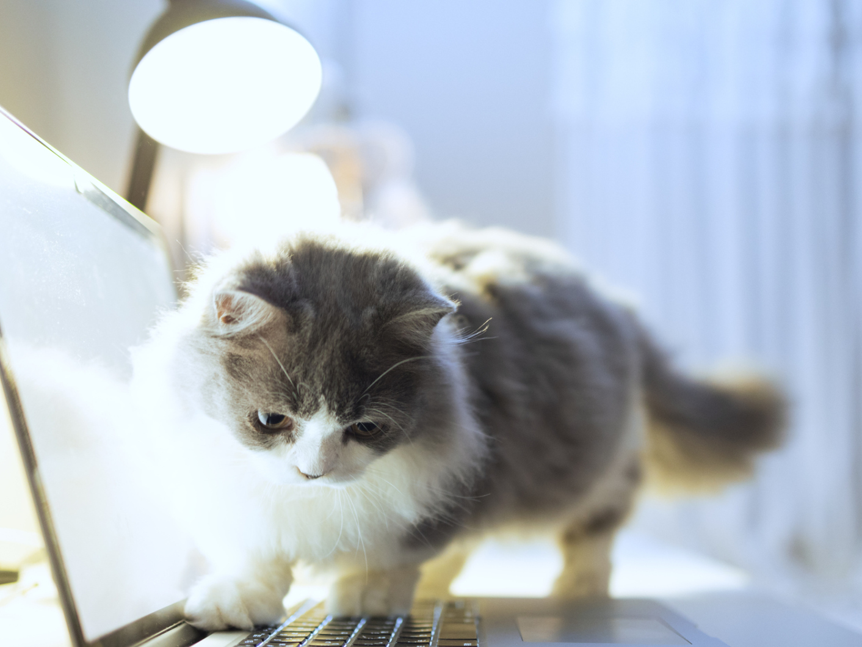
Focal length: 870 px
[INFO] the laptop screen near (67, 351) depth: 312 millimeters
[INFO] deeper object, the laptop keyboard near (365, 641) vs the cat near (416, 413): The cat
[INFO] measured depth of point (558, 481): 507 millimeters
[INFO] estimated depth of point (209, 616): 348 millimeters
